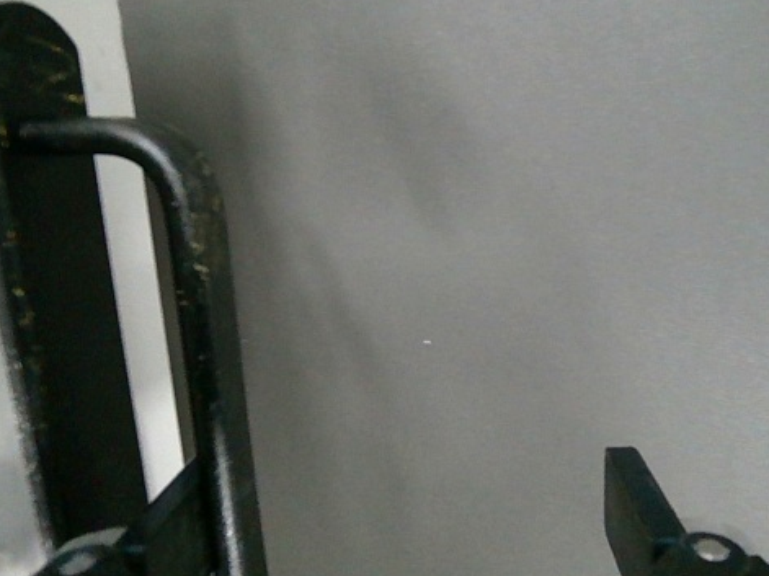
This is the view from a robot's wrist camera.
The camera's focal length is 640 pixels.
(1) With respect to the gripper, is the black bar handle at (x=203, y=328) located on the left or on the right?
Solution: left
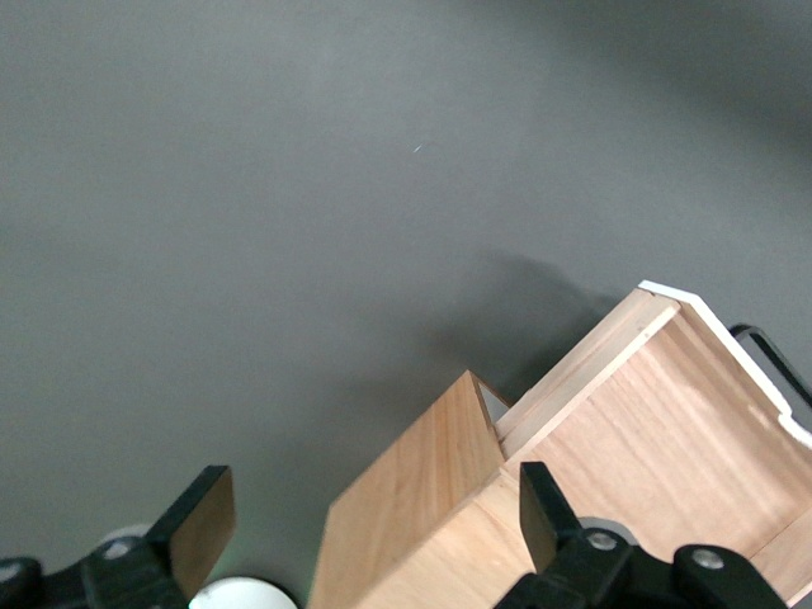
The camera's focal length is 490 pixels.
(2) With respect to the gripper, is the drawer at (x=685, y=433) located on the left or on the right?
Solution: right
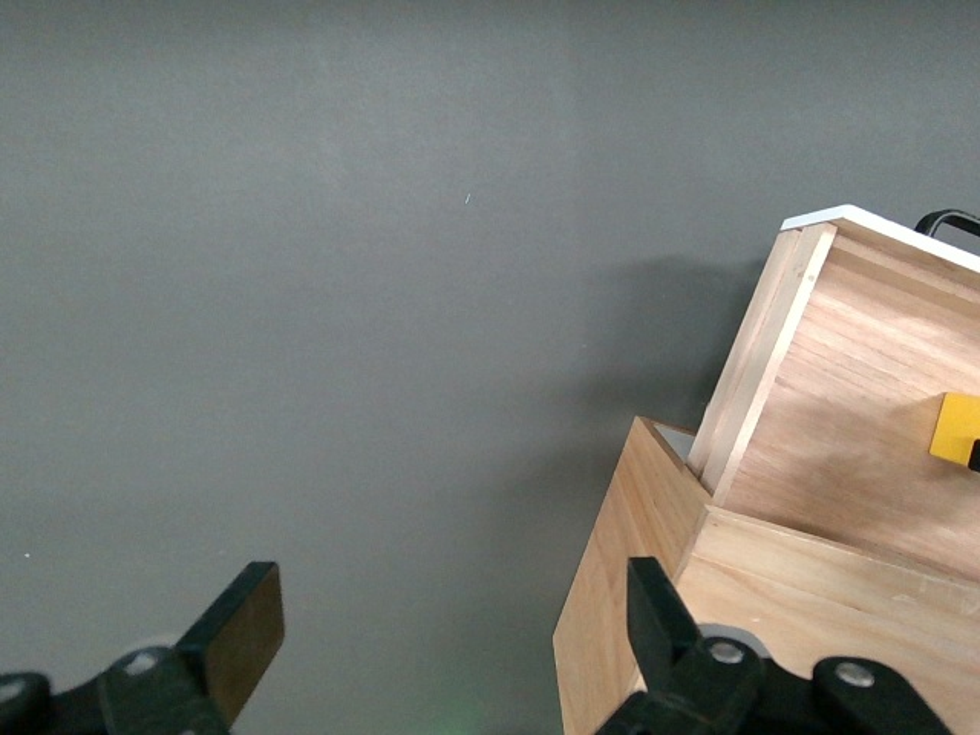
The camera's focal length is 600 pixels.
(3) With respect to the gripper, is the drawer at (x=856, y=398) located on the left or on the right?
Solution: right
